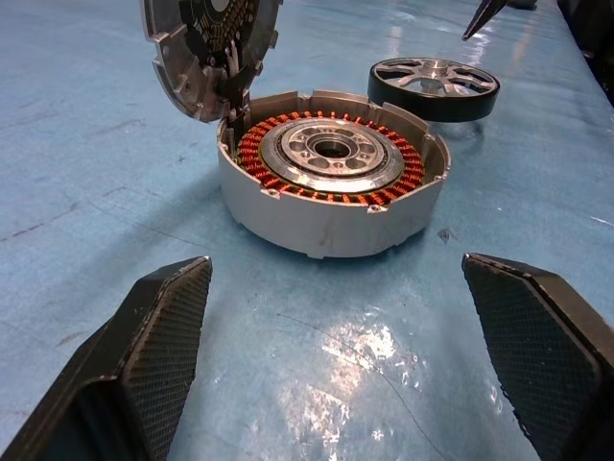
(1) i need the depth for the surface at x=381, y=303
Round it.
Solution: 13cm
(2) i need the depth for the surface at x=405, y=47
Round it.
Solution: 40cm
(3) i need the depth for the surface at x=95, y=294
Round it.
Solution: 13cm
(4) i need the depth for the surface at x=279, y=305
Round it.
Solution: 13cm
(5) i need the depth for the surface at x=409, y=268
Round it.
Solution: 15cm
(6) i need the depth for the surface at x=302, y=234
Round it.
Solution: 13cm
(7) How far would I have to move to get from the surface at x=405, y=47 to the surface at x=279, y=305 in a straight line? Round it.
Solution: 37cm
